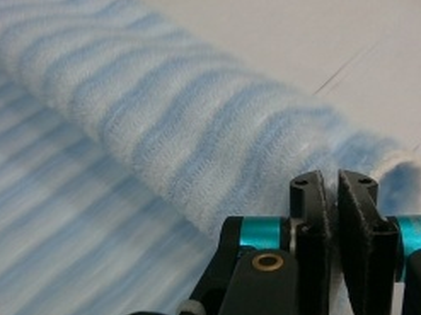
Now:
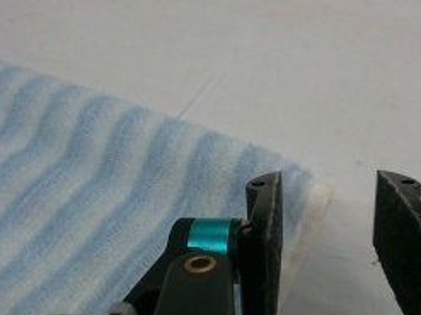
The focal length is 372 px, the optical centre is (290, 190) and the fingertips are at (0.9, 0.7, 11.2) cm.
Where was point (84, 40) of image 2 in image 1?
[248, 6]
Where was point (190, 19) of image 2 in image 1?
out of view
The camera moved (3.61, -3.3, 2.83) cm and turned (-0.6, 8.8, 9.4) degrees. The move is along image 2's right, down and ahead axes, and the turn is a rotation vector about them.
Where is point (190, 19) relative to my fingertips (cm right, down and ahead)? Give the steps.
In image 1: out of view, so can't triangulate
Depth by eye ≈ 21.9 cm
Right of the camera = (x - centre x) × depth / focal length = (190 - 290) × 21.9 / 372 = -5.9 cm
Down from the camera = (y - centre y) × depth / focal length = (19 - 190) × 21.9 / 372 = -10.1 cm
Offset = (right, down, depth) - fingertips = (-5.9, -10.1, 21.9) - (0.9, 0.7, 11.2) = (-6.8, -10.8, 10.7) cm
Is that point where the fingertips would close? no
